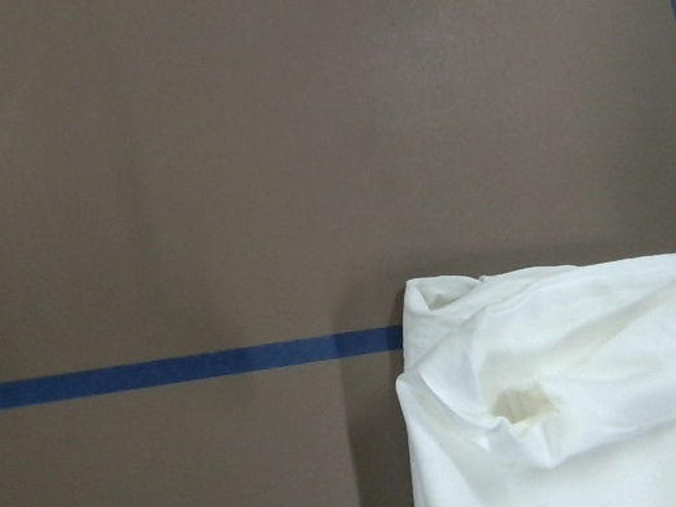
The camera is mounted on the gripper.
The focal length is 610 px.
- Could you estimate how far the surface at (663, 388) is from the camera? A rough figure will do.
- 10 in from the camera.
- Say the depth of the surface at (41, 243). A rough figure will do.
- 9 in, roughly.
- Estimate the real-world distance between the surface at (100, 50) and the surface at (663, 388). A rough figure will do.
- I get 11 in.
